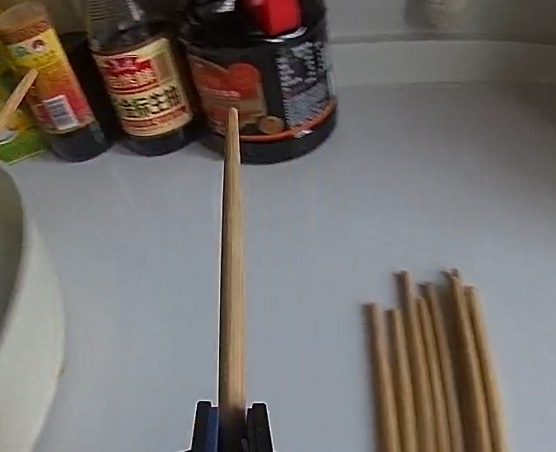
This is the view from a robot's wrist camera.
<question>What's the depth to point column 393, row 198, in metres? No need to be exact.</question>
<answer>0.33 metres</answer>
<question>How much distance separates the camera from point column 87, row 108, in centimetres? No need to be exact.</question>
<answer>38 centimetres</answer>
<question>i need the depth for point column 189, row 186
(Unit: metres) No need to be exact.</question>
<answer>0.37 metres</answer>
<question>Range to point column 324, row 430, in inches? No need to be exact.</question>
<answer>9 inches</answer>
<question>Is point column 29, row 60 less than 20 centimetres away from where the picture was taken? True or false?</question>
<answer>False</answer>
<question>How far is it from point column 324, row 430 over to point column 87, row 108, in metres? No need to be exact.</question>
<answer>0.30 metres</answer>
